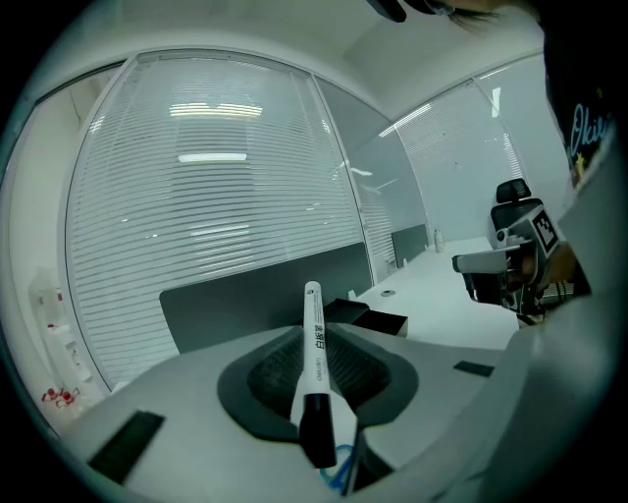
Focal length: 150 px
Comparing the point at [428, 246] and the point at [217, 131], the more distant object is the point at [428, 246].
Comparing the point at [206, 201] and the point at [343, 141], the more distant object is the point at [343, 141].
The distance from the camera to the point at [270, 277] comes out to 436 millimetres.
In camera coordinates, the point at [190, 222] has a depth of 363 millimetres.
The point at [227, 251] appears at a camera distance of 415 millimetres.
